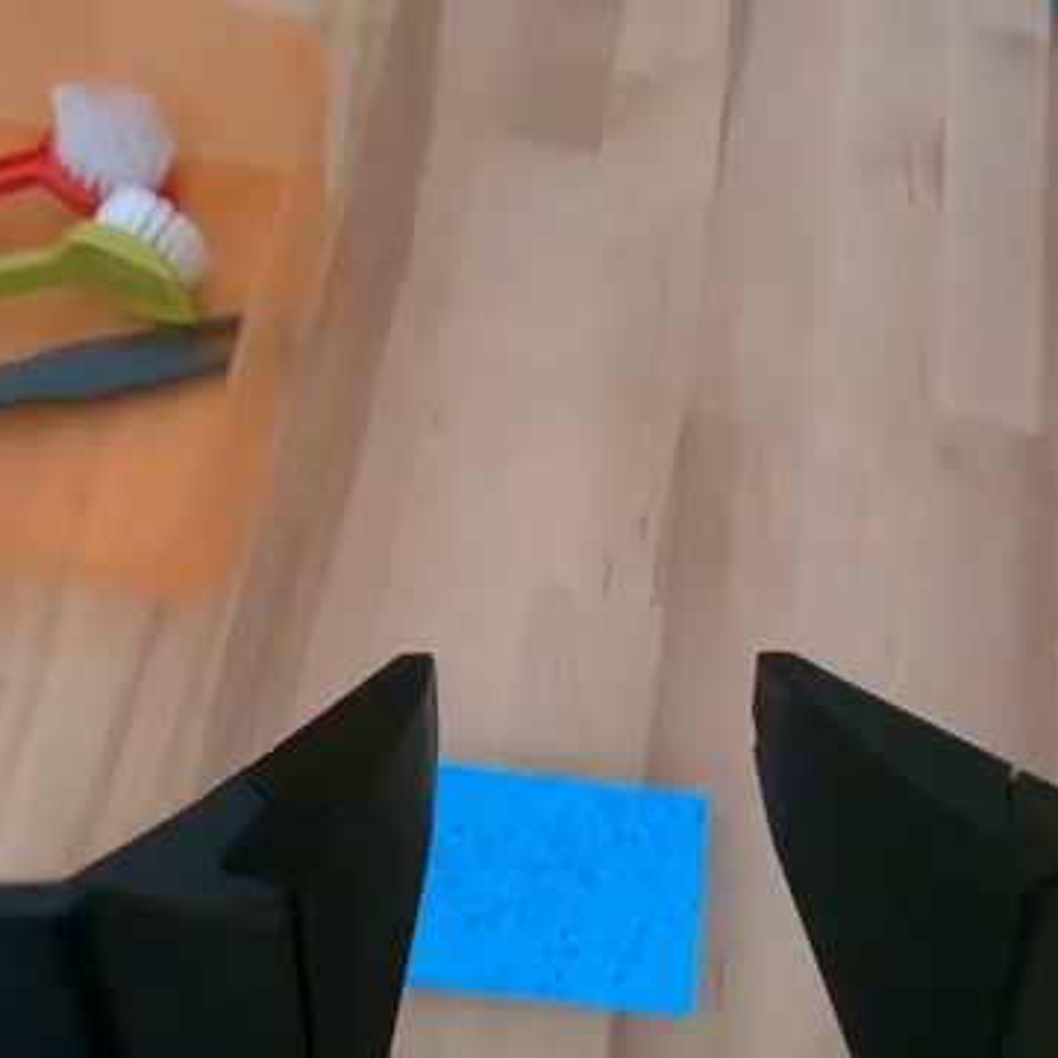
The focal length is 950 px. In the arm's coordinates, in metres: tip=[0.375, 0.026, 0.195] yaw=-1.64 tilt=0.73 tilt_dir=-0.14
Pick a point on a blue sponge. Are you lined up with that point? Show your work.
Blue sponge: at (562, 886)
Where the gripper would land if lowered vertically: (516, 834)
Gap right in the image ≈ 0.014 m
Gap up in the image ≈ -0.014 m
Image right, in the arm's axes = (cos(yaw), sin(yaw)) = (cos(-1.64), sin(-1.64)) = (-0.069, -0.998)
Image up, in the arm's axes = (-sin(yaw), cos(yaw)) = (0.998, -0.069)
Move = gap right · image right + gap up · image up = 0.014 · (-0.069, -0.998) + (-0.014) · (0.998, -0.069) = (-0.015, -0.013) m
Target = tip + move = (0.375, 0.026) + (-0.015, -0.013) = (0.360, 0.013) m
Distance to move = √((-0.015)² + (-0.013)²) = 0.01985 m
Lined up (within 0.02 m)? 0.01985 < 0.02, so yes
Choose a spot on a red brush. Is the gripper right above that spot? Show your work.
Red brush: at (107, 151)
Where the gripper would land if lowered vertically: (516, 834)
Gap right in the image ≈ -0.139 m
Gap up in the image ≈ 0.214 m
Image right, in the arm's axes = (cos(yaw), sin(yaw)) = (cos(-1.64), sin(-1.64)) = (-0.069, -0.998)
Image up, in the arm's axes = (-sin(yaw), cos(yaw)) = (0.998, -0.069)
Move = gap right · image right + gap up · image up = -0.139 · (-0.069, -0.998) + 0.214 · (0.998, -0.069) = (0.223, 0.124) m
Target = tip + move = (0.375, 0.026) + (0.223, 0.124) = (0.598, 0.150) m
Distance to move = √(0.223² + 0.124²) = 0.255 m
Lined up (within 0.02 m)? 0.255 ≥ 0.02, so no
